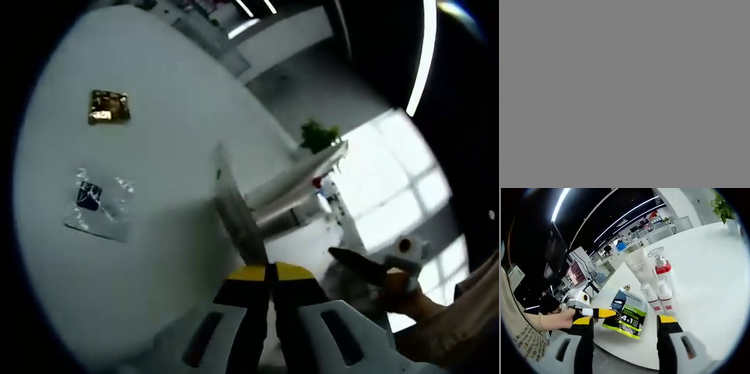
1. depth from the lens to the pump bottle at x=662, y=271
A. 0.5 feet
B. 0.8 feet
A.
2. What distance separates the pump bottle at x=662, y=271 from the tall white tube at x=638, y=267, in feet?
0.2 feet
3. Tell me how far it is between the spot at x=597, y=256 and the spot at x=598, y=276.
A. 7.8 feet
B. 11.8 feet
A.
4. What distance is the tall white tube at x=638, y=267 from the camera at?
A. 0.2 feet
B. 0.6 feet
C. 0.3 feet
B.
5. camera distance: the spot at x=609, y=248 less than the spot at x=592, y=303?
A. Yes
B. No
B.
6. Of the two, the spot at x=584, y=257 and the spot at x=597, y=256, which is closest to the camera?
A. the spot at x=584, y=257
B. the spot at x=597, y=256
A.
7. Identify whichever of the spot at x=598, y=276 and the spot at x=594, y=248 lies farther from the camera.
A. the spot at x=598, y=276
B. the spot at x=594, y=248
B.
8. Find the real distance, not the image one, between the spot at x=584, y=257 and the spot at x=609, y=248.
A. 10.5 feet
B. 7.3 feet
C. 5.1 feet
C.
